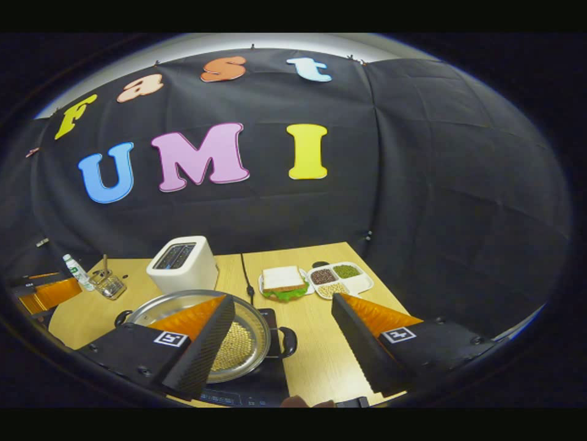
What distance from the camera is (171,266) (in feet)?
1.128

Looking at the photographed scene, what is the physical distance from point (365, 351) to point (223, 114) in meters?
0.747

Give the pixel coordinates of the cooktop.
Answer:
[255,392]

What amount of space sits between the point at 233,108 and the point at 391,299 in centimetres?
83.7

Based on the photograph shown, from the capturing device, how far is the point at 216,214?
67.2 centimetres

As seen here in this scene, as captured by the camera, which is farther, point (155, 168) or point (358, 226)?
point (358, 226)

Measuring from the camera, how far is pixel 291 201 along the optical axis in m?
0.721

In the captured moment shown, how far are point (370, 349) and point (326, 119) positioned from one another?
75.9 centimetres

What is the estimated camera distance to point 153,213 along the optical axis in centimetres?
59.7

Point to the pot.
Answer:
(241, 343)

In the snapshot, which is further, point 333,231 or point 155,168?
point 333,231

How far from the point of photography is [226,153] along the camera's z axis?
1.928ft

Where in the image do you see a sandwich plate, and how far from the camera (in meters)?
(284, 280), 0.412 meters

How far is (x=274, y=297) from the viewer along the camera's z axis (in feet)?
1.313

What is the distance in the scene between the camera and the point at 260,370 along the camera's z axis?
0.191m

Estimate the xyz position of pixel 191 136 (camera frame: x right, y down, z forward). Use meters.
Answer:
(-0.357, -0.360, 0.521)

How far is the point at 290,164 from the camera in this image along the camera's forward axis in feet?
2.159

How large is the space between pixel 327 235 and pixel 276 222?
9.80 inches

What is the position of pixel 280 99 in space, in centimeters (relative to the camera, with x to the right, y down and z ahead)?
(-3.6, -52.3, 54.1)

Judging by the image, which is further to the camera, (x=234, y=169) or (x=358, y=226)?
(x=358, y=226)
